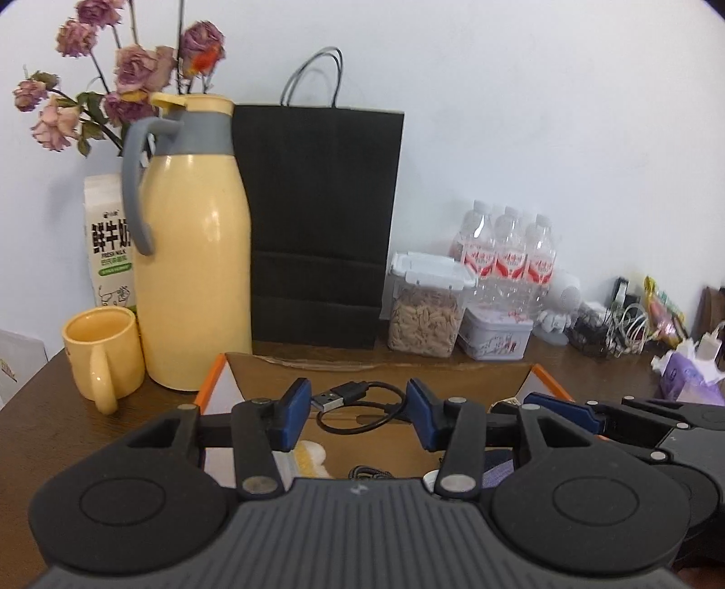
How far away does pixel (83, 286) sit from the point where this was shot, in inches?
about 21.0 in
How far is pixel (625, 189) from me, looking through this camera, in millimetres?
about 536 mm
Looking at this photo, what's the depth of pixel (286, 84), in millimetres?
about 448 mm
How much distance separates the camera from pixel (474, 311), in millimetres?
about 503 mm
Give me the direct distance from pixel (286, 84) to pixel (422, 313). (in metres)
about 0.414 m
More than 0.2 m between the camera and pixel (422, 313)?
yes
